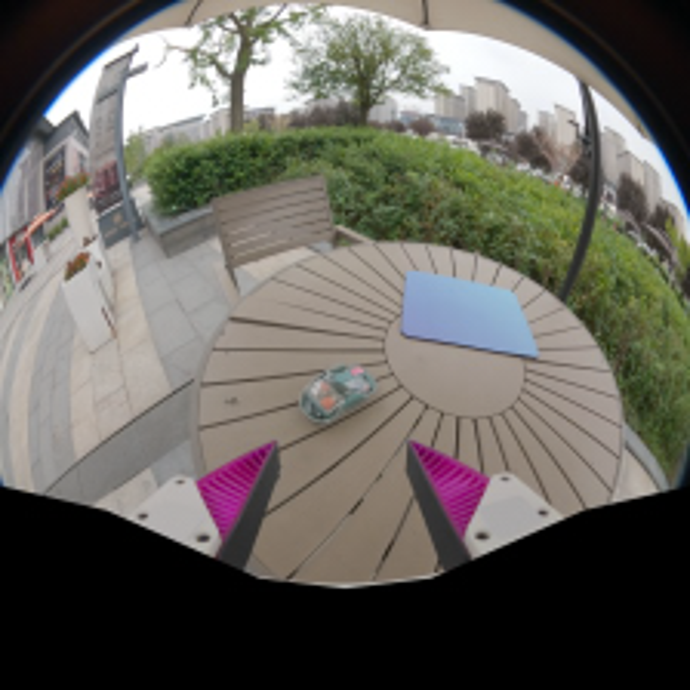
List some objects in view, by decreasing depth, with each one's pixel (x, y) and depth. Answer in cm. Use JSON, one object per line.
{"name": "brown wooden chair", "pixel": [269, 220], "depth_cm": 93.6}
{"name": "blue laptop", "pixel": [445, 309], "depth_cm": 47.0}

